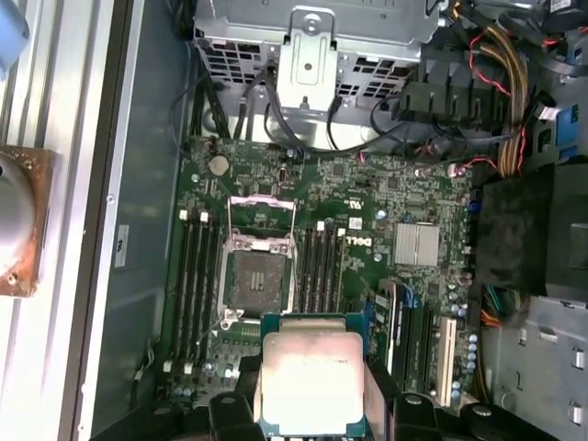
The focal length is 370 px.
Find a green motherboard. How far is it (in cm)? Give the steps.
Position in the image: (280, 231)
Endpoints: (170, 269), (466, 297)
Size in the image = √((466 − 170)² + (297 − 269)²) = 297 px
True size ≈ 30.7 cm
Distance = focal length × true size ÷ size in the image = 370 × 30.7 ÷ 297 = 38.2 cm
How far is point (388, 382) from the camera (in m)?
0.127
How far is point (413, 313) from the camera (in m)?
0.372
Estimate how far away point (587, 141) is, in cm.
27.4
